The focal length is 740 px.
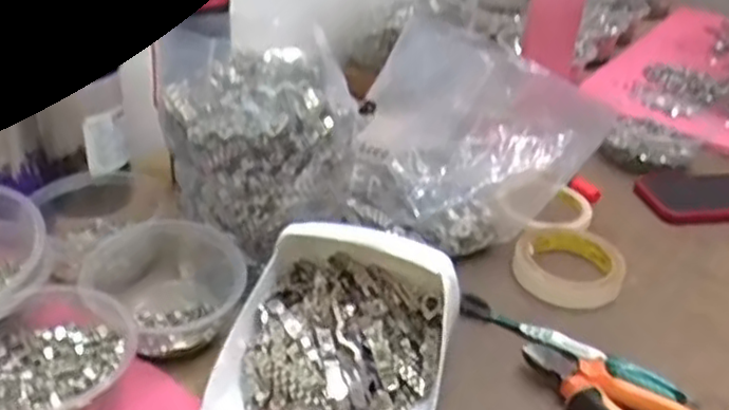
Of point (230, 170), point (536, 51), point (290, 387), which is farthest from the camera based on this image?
point (536, 51)

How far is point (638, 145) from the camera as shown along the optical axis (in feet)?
2.828

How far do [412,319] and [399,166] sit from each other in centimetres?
16.4

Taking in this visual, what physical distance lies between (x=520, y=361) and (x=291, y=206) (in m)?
0.215

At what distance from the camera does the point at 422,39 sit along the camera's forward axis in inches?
28.19

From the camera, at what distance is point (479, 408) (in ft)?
1.766

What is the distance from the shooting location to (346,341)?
51.6cm

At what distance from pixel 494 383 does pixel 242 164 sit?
25.3 centimetres

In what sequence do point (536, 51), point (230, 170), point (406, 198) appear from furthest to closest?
point (536, 51) → point (406, 198) → point (230, 170)

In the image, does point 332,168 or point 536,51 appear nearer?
point 332,168

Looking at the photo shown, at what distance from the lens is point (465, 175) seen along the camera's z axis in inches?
26.81

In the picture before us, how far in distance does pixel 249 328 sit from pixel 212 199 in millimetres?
108

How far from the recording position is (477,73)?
27.23 inches

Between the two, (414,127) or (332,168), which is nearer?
(332,168)

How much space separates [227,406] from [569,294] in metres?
0.312

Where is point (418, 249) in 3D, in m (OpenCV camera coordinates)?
(0.040, 0.033, 0.549)

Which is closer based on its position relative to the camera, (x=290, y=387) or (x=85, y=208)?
(x=290, y=387)

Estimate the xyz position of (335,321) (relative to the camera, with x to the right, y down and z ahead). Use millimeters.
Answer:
(-21, 83, 530)

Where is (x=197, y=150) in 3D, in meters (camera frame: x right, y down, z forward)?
(-0.129, -0.042, 0.573)

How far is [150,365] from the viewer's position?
536 millimetres

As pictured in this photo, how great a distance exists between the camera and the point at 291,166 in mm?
562

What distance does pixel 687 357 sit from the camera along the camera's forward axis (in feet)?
2.066

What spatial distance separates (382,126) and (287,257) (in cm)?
18.1
